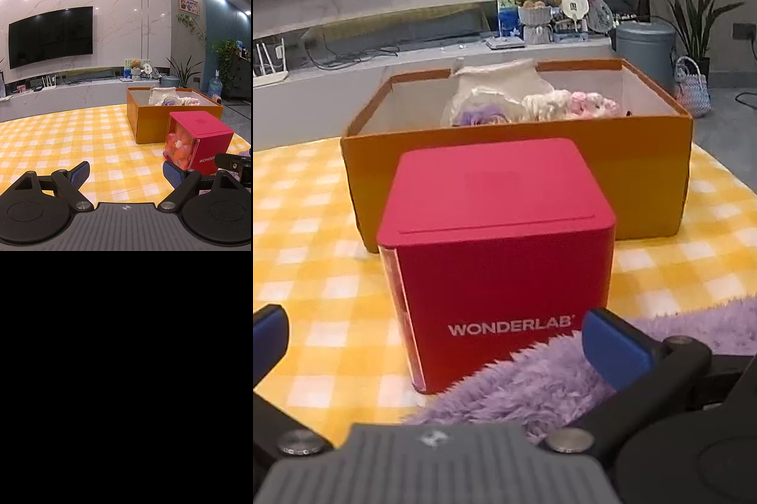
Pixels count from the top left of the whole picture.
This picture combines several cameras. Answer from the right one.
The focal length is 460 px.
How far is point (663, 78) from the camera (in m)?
1.521
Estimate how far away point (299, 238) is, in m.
0.452
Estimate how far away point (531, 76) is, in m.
0.458
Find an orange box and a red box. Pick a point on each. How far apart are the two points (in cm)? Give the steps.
Orange box: at (646, 180), depth ≈ 34.8 cm
Red box: at (499, 254), depth ≈ 21.3 cm
Gap across the image ≈ 14.6 cm
Depth gap = 34.8 - 21.3 = 13.5 cm
Straight-line distance = √(gap across the image² + depth gap²) = √(14.6² + 13.5²) = 19.9 cm
